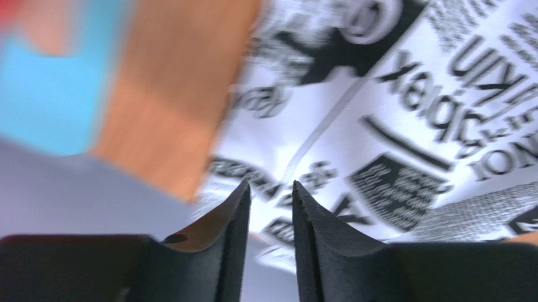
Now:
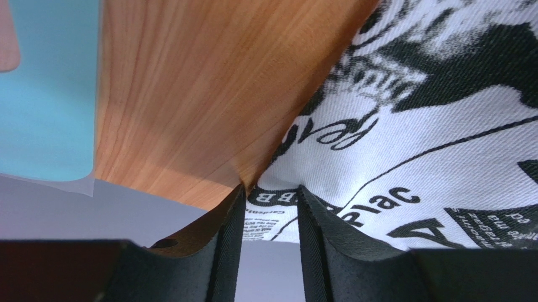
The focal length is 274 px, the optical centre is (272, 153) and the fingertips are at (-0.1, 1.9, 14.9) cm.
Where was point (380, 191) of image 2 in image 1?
[306, 165]
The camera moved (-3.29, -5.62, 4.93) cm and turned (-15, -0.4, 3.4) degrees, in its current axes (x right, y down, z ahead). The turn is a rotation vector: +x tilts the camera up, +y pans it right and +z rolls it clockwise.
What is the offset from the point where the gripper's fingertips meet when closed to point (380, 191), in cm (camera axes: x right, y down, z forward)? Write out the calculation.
Same point in image 1: (306, 165)
Lens distortion: small
Corrected for the turn = (306, 165) rotated by (15, 0.4, -3.4) degrees = (307, 90)
Disparity in y = 90 - 191 = -101 px
Pixels from centre = 90 - 153 = -63 px
Depth = (focal length * move down - pixels from centre * move ahead) / disparity = (274 * (-5.62) - (-63) * 4.93) / (-101) = (-1539.88 - (-310.59)) / (-101) = -1229.29 / (-101) = 12.2 cm
Right of the camera = (x - centre x) * depth / focal length = (380 - 272) * 12.2 / 274 = 4.8 cm
Down from the camera = (y - centre y) * depth / focal length = (191 - 153) * 12.2 / 274 = 1.7 cm
Offset = (right, down, depth) - fingertips = (4.8, 1.7, 12.2) - (-0.1, 1.9, 14.9) = (4.9, -0.2, -2.7) cm
Is that point where the fingertips would close? no
